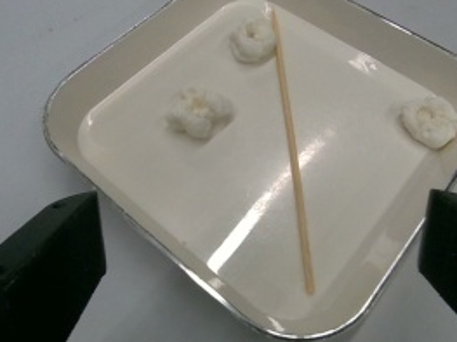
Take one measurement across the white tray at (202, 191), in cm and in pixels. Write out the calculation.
Physical size ≈ 15.3 cm
Edge pixels: (123, 37), (415, 231)
Apparent size = √((415 − 123)² + (231 − 37)²) = 351 px
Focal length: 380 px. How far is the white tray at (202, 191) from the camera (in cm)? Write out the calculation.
Depth = focal length × physical size ÷ apparent size = 380 × 15.3 ÷ 351 = 16.6 cm
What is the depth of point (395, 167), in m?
0.163
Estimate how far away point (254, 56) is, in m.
0.183
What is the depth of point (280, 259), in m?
0.145
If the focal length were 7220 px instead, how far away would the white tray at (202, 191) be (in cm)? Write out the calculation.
Depth = focal length × physical size ÷ apparent size = 7220 × 15.3 ÷ 351 = 314.7 cm
